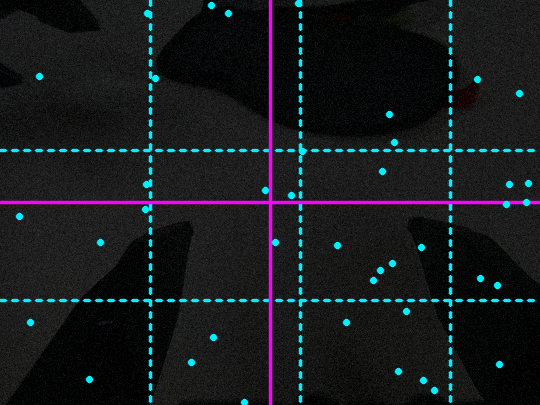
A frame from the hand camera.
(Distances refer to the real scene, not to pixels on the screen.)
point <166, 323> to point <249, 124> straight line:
20.8 cm
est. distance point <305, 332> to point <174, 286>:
9.0 cm
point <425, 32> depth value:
34.6 cm
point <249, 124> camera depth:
26.6 cm
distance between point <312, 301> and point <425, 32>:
32.7 cm
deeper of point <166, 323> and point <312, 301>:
point <312, 301>
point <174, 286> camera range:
8.5 cm
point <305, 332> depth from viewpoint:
15.4 cm
